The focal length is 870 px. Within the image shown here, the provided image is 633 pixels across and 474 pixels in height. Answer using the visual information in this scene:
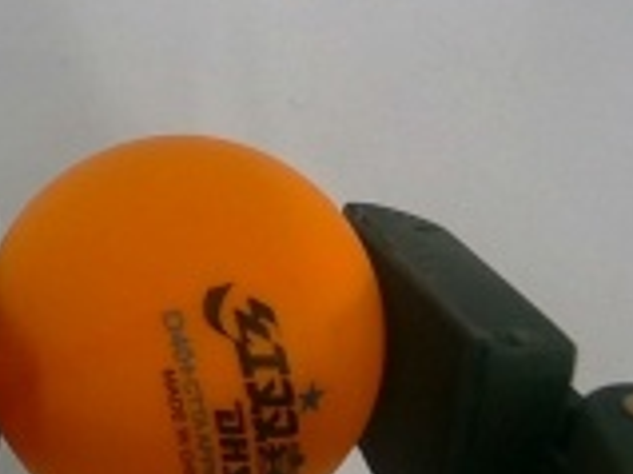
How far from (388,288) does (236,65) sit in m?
0.081

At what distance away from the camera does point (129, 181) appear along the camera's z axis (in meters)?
0.087

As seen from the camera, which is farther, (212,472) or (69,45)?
(69,45)

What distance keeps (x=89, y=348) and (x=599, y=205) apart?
0.409 ft

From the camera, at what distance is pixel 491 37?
6.86 inches

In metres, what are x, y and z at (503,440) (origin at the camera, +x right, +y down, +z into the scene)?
(0.016, 0.018, 0.082)

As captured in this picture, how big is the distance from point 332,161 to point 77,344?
0.097 metres

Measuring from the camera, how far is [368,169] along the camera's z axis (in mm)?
171

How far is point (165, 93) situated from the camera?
0.164 meters

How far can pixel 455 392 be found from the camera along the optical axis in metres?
0.082

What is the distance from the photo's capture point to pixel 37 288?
0.082 meters

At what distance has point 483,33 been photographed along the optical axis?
174mm

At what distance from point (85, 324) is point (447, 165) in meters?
0.107

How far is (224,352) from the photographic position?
8.1 centimetres

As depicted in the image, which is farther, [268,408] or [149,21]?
[149,21]

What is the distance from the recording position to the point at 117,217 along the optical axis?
0.084 m

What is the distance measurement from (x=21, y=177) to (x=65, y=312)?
0.087 metres

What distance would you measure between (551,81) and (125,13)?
80 mm

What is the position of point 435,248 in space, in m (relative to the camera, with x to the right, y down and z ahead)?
(0.012, 0.002, 0.101)

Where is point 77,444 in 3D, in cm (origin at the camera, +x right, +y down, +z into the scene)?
(-2.3, 2.0, 8.0)

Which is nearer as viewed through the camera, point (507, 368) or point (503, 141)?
point (507, 368)
